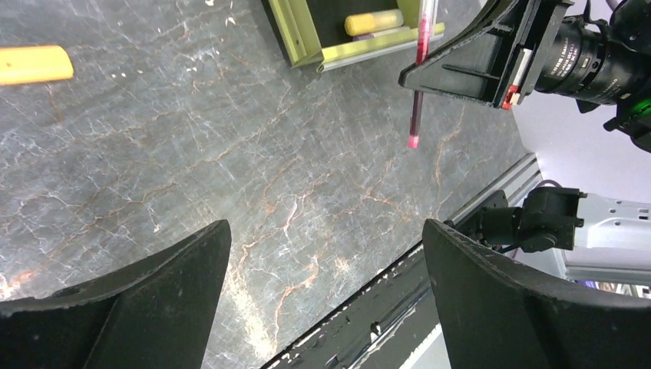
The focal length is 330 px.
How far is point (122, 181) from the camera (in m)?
0.267
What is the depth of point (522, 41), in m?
0.266
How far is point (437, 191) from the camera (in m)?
0.522
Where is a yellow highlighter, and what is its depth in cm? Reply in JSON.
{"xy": [32, 63], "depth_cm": 22.9}
